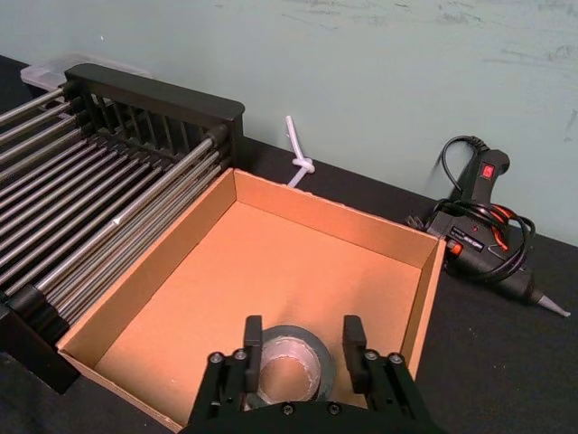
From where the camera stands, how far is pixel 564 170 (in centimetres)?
30.4

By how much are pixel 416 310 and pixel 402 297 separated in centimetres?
3.2

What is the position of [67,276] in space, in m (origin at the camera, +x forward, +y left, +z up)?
(0.212, 0.135, -0.032)

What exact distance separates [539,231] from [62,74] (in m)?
0.584

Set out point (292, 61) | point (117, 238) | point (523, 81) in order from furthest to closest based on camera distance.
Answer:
point (292, 61)
point (523, 81)
point (117, 238)

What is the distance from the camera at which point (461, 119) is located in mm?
318

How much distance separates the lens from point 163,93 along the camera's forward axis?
1.118ft

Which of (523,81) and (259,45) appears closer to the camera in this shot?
(523,81)

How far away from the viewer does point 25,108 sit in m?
0.342

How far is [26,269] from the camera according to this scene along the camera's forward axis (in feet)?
0.956

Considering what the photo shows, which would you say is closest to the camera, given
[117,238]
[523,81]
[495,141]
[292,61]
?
[117,238]

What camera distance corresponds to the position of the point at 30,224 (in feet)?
1.044

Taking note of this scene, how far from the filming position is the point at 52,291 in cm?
20.6

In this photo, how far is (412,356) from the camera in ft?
0.695

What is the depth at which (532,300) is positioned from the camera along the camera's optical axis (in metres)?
0.278

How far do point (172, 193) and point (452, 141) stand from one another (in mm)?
256

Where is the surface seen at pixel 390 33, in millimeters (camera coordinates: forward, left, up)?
(301, -85, 162)

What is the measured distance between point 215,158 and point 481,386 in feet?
0.885

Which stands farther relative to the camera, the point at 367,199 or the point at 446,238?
the point at 367,199

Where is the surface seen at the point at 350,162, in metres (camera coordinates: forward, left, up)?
(0.403, -0.067, 0.068)

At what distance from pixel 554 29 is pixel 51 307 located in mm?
380

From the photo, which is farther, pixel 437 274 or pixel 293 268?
pixel 293 268

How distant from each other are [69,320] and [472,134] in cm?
35.0
